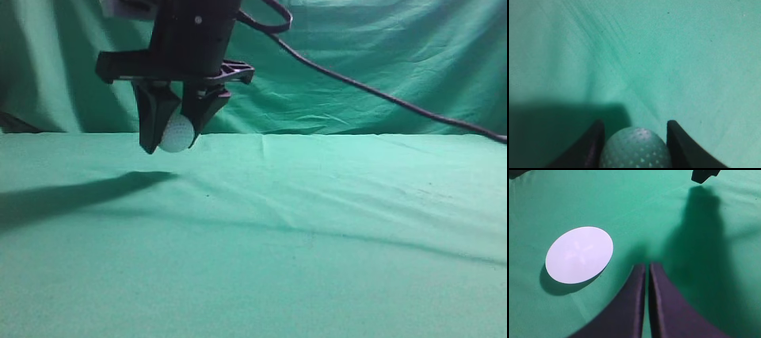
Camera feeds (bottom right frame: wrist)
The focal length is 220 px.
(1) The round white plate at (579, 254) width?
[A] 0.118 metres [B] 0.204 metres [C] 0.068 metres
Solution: [A]
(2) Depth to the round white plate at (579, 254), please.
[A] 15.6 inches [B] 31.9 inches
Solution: [A]
